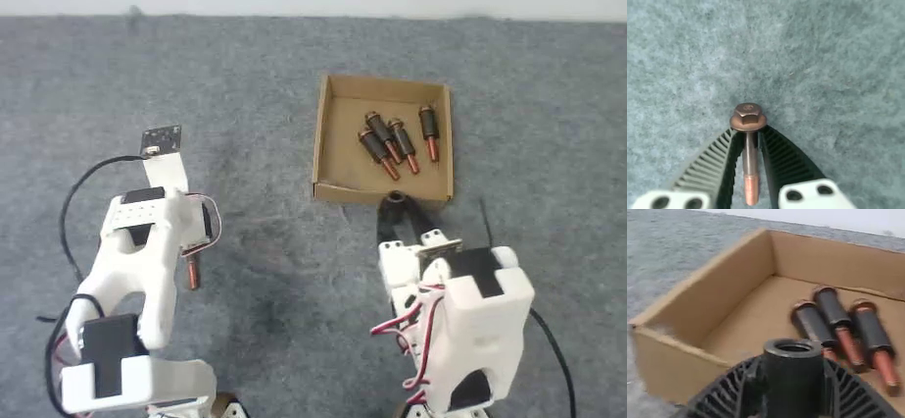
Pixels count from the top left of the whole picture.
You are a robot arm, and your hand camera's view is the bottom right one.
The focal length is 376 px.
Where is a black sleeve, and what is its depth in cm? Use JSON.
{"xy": [789, 401], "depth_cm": 11.1}
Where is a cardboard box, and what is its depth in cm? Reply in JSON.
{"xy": [675, 364], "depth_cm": 16.8}
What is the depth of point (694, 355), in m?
0.160
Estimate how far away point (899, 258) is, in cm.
27.0
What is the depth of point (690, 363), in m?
0.163
